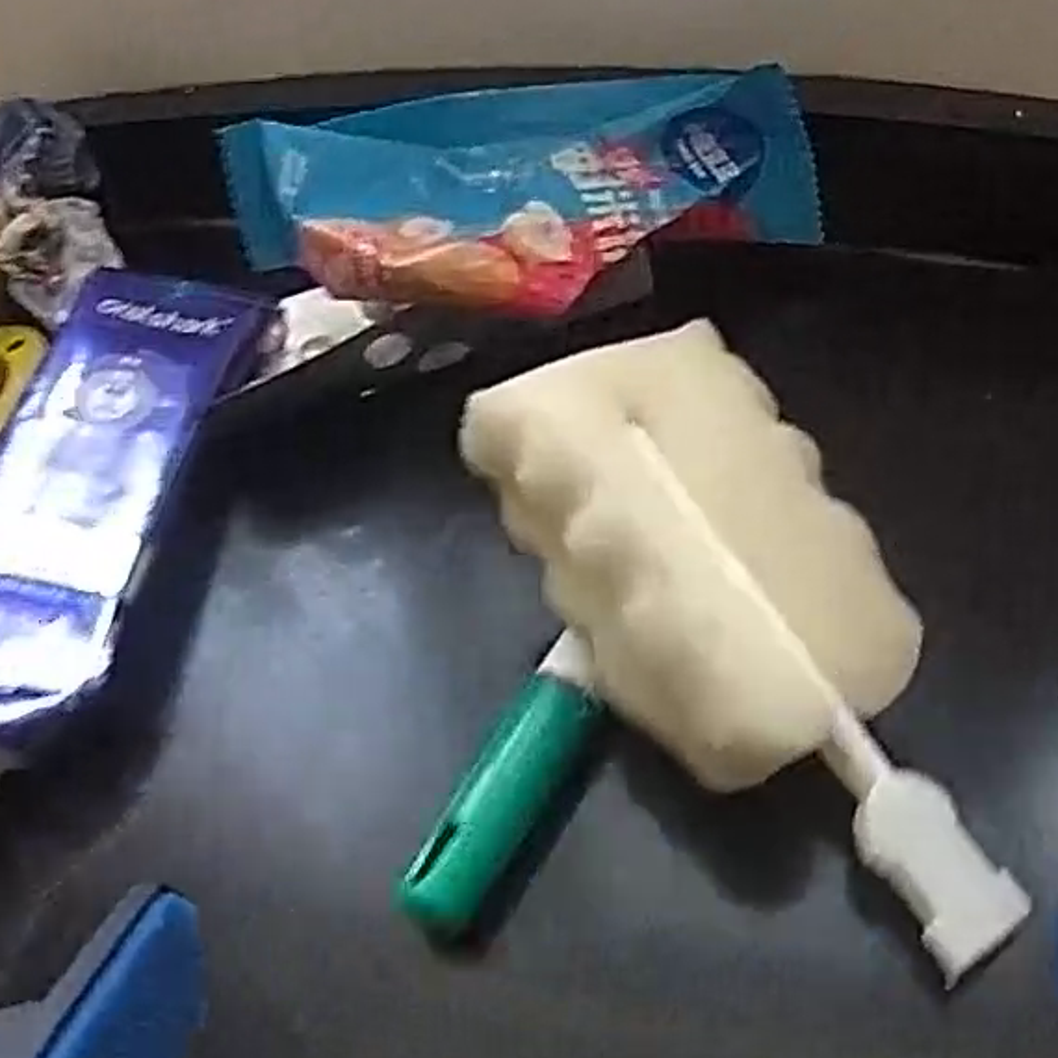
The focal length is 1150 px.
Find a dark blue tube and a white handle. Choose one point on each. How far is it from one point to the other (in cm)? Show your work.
Dark blue tube: pixel (78, 500), depth: about 22.7 cm
White handle: pixel (702, 555), depth: about 17.8 cm
Offset in the image plane: about 13.1 cm
Depth offset = 22.7 - 17.8 = 4.9 cm
Total distance = sqrt(offset in the image plane^2 + depth offset^2) = sqrt(13.1^2 + 4.9^2) = 14.0 cm
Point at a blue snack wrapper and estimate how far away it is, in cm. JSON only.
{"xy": [516, 184], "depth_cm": 24.6}
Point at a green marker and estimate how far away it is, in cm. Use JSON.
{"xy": [496, 806], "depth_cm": 18.7}
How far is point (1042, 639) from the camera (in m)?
0.209
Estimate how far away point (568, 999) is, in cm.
17.9
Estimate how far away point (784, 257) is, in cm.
28.4
